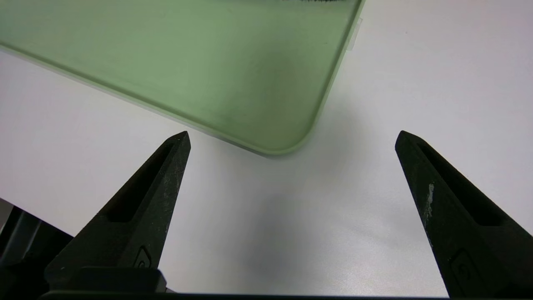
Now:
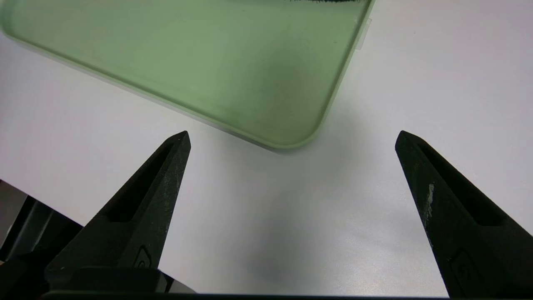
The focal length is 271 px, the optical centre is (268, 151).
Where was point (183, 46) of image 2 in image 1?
[169, 48]
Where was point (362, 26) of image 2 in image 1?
[354, 26]
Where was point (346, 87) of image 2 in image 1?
[338, 89]
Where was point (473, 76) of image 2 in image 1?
[466, 76]
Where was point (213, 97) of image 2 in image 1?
[202, 101]
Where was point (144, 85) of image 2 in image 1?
[130, 90]
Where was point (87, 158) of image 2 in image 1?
[73, 167]
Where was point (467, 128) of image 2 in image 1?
[460, 129]
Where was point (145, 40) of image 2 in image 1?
[129, 42]
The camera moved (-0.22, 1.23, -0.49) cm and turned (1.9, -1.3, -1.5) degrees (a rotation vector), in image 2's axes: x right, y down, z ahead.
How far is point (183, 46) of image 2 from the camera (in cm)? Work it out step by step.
Same point in image 1: (169, 48)
Lens distortion: small
Without the rotation = (169, 48) rotated by (-1.9, 1.3, 1.5) degrees = (180, 57)
Parallax in y = 57 - 46 = 11 px
Pixels from centre = 57 - 151 = -94 px
Depth = (focal length * move down - pixels from centre * move ahead) / parallax = (271 * 1.23 - (-94) * (-0.49)) / 11 = (333.33 - 46.06) / 11 = 287.27 / 11 = 26.1 cm
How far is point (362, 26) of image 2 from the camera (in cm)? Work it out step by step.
Same point in image 1: (354, 26)
Lens distortion: small
Without the rotation = (354, 26) rotated by (-1.9, 1.3, 1.5) degrees = (363, 38)
Parallax in y = 38 - 26 = 12 px
Pixels from centre = 38 - 151 = -113 px
Depth = (focal length * move down - pixels from centre * move ahead) / parallax = (271 * 1.23 - (-113) * (-0.49)) / 12 = (333.33 - 55.37) / 12 = 277.96 / 12 = 23.2 cm
